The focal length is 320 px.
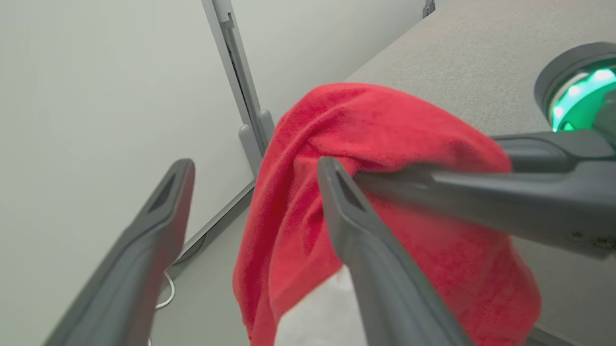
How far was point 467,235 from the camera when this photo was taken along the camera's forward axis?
0.115 metres

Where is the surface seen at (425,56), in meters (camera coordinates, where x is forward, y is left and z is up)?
(0.594, -0.212, 0.212)

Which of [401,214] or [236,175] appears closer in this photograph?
[401,214]

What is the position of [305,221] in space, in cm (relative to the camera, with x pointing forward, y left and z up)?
(11.5, 0.1, -1.7)

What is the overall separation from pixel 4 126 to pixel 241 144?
19.24 inches

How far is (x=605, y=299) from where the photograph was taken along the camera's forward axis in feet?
1.186

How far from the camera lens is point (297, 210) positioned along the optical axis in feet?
0.387

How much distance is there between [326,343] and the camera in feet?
0.357

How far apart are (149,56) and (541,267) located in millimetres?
662

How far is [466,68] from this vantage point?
0.520 meters

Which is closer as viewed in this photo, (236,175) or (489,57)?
(489,57)

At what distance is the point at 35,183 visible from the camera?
46.8 centimetres

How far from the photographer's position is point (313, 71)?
0.963m

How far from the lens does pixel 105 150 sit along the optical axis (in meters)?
0.543

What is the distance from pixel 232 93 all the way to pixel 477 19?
546mm

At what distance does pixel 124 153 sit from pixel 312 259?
58.4cm

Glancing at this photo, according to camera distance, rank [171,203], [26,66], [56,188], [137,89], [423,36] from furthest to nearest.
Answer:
[423,36]
[137,89]
[56,188]
[26,66]
[171,203]

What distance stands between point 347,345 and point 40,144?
1.865ft

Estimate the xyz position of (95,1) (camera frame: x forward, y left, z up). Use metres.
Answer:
(0.460, 0.345, 0.281)

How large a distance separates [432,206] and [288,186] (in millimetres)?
50

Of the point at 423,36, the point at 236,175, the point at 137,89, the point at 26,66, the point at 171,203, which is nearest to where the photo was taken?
the point at 171,203

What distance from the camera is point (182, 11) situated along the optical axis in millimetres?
584

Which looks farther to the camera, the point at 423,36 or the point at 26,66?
the point at 423,36
